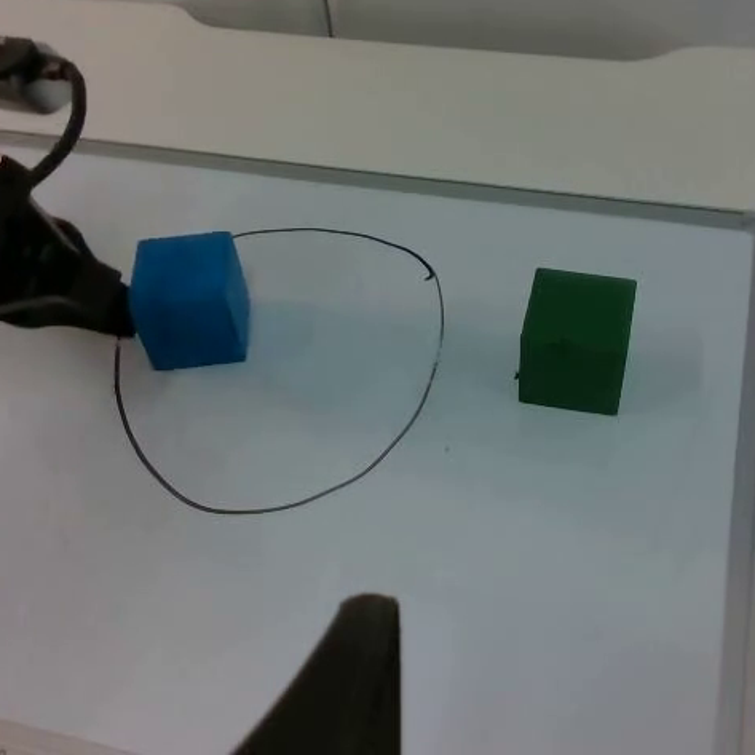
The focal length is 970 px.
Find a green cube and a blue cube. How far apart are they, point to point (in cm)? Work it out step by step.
Green cube: at (577, 342), depth ≈ 44.5 cm
Blue cube: at (189, 299), depth ≈ 47.6 cm
Gap in the image plane ≈ 18.6 cm
Depth gap = 47.6 − 44.5 = 3.1 cm
Straight-line distance = √(gap in the image plane² + depth gap²) = √(18.6² + 3.1²) = 18.9 cm
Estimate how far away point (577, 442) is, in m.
0.466
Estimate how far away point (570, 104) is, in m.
0.660
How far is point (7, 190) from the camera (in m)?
0.410
